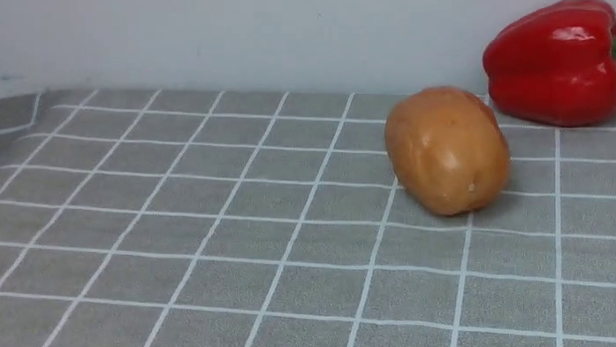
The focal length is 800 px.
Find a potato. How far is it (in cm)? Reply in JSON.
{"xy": [445, 142], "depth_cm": 38.4}
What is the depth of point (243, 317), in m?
0.35
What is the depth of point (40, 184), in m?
0.44
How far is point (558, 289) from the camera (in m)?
0.36
